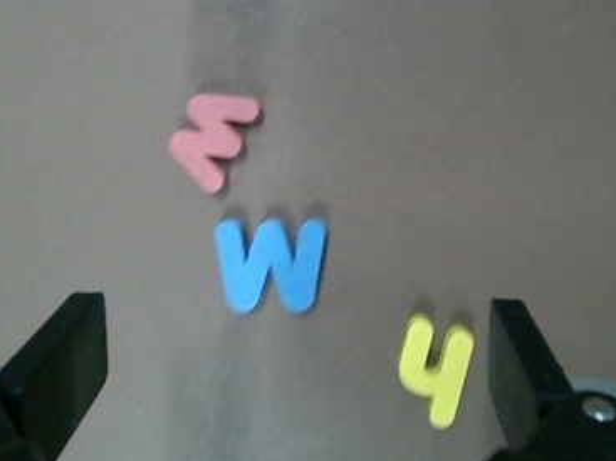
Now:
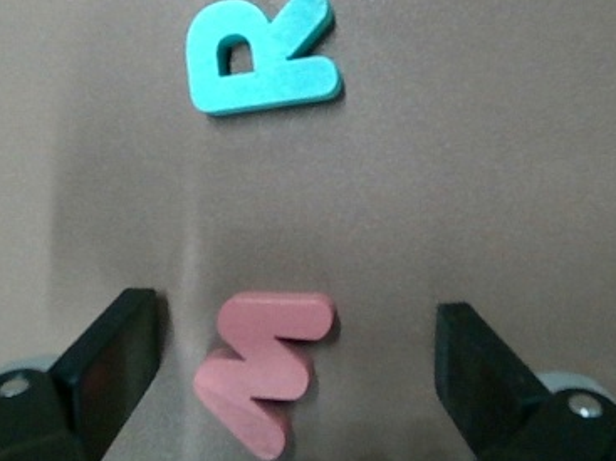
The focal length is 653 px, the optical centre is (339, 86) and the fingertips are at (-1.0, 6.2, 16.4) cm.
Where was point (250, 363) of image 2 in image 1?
[205, 135]
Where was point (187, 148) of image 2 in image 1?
[176, 1]
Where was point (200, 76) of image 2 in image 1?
out of view
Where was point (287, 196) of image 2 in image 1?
[238, 38]
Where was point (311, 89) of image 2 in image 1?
out of view
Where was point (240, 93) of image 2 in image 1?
out of view
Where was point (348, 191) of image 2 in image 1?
[278, 38]
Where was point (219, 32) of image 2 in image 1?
out of view
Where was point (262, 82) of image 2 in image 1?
out of view
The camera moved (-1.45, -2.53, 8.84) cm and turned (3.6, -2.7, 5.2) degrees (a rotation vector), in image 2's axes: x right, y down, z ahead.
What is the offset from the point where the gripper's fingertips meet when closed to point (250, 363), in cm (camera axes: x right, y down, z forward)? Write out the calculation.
Same point in image 1: (205, 135)
Lens distortion: small
Corrected for the turn = (205, 135) rotated by (-3.6, 2.7, -5.2) degrees = (243, 186)
Disparity in y = 186 - 363 = -177 px
Pixels from centre = 186 - 86 = 100 px
Depth = (focal length × move down - pixels from centre × move ahead) / disparity = (653 × (-2.53) - 100 × 8.84) / (-177) = (-1652.09 - 884) / (-177) = -2536.09 / (-177) = 14.3 cm
Right of the camera = (x - centre x) × depth / focal length = (250 - 339) × 14.3 / 653 = -1.9 cm
Down from the camera = (y - centre y) × depth / focal length = (363 - 86) × 14.3 / 653 = 6.1 cm
Offset = (right, down, depth) - fingertips = (-1.9, 6.1, 14.3) - (-1.0, 6.2, 16.4) = (-0.9, -0.1, -2.1) cm
Between the fingers? yes
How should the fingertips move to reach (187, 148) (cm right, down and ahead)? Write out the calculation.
Same point in image 1: (176, 1)
Lens distortion: small
Corrected for the turn = (176, 1) rotated by (-3.6, 2.7, -5.2) degrees = (204, 57)
Disparity in y = 57 - 148 = -91 px
Pixels from centre = 57 - 86 = -29 px
Depth = (focal length × move down - pixels from centre × move ahead) / disparity = (653 × (-2.53) - (-29) × 8.84) / (-91) = (-1652.09 - (-256.36)) / (-91) = -1395.73 / (-91) = 15.3 cm
Right of the camera = (x - centre x) × depth / focal length = (187 - 339) × 15.3 / 653 = -3.6 cm
Down from the camera = (y - centre y) × depth / focal length = (148 - 86) × 15.3 / 653 = 1.5 cm
Offset = (right, down, depth) - fingertips = (-3.6, 1.5, 15.3) - (-1.0, 6.2, 16.4) = (-2.6, -4.7, -1.1) cm
Between the fingers? no
